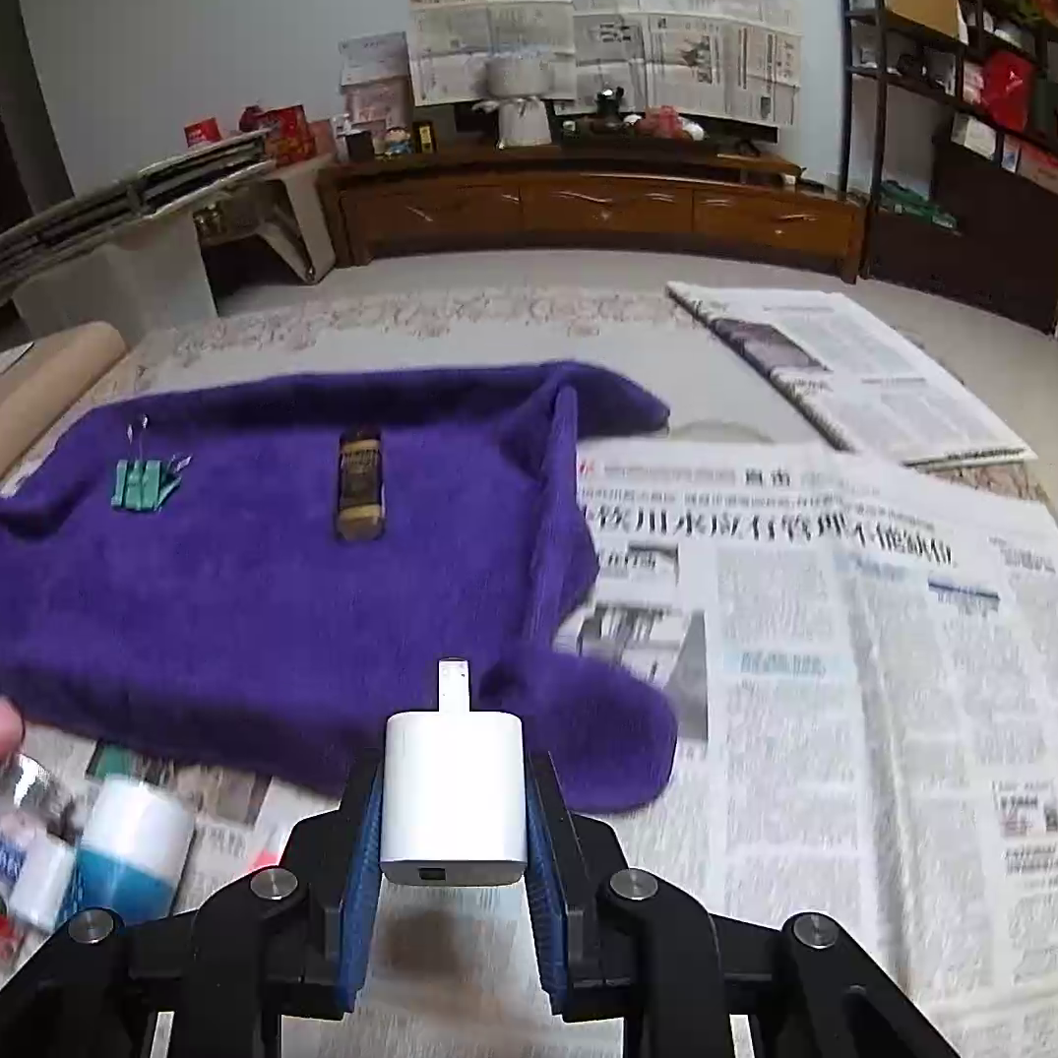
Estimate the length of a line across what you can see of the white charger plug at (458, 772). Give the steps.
Physical size ≈ 2.5 cm
Endpoints: (384, 772), (525, 772)
Size in pixels = 525 - 384 = 141 px
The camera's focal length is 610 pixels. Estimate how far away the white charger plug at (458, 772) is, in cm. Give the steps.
Depth = focal length * physical size / size in pixels = 610 * 2.5 / 141 = 10.8 cm
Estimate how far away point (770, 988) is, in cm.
5.8
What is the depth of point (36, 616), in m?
0.275
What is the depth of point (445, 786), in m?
0.101
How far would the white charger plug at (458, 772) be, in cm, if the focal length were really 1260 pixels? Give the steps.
Depth = focal length * physical size / size in pixels = 1260 * 2.5 / 141 = 22.3 cm
